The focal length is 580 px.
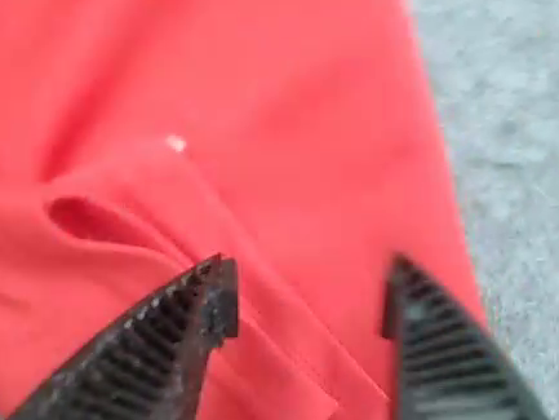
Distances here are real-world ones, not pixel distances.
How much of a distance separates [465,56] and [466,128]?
0.071 feet

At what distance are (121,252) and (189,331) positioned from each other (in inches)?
1.70

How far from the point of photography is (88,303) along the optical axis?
0.471ft

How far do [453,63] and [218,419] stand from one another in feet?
0.403

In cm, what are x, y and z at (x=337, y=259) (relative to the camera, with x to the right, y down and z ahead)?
(1.6, 1.4, 16.4)

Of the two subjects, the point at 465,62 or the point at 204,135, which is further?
the point at 465,62

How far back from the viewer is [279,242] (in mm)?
160

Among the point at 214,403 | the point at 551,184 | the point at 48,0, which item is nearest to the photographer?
the point at 48,0

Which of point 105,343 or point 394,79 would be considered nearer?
point 105,343

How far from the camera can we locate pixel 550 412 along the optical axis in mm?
207

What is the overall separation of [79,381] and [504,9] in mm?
157

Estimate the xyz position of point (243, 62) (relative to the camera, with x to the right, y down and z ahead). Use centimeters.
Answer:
(-0.9, -3.8, 15.1)

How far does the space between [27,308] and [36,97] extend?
51 millimetres

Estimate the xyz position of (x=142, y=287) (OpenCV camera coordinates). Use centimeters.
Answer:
(-3.4, 1.9, 14.4)

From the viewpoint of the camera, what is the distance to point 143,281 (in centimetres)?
14.4

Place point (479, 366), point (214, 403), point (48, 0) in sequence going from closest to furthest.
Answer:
point (479, 366)
point (48, 0)
point (214, 403)

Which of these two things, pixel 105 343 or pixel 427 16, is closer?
pixel 105 343

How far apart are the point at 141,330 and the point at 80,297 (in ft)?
0.150

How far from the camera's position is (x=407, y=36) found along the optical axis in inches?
6.54

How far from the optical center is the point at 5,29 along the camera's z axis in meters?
0.137

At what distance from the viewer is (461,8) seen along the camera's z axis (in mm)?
173

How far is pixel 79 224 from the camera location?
0.466 feet

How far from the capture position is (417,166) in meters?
0.169
